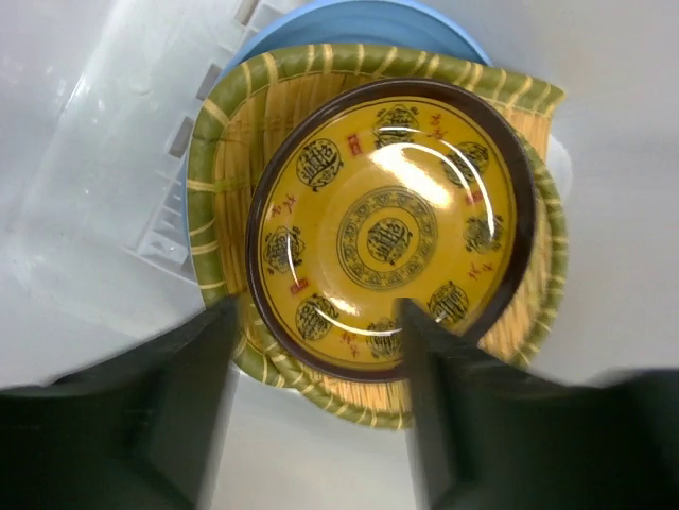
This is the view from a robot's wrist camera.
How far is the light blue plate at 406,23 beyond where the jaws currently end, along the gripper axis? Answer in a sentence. The light blue plate at 406,23 is 127 millimeters ahead.
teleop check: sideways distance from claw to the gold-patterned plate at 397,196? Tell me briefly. Close to 37 millimeters right.
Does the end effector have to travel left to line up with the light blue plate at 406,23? no
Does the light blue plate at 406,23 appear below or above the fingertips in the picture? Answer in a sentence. In the picture, the light blue plate at 406,23 is above the fingertips.
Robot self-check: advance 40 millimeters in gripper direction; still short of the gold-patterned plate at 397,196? yes
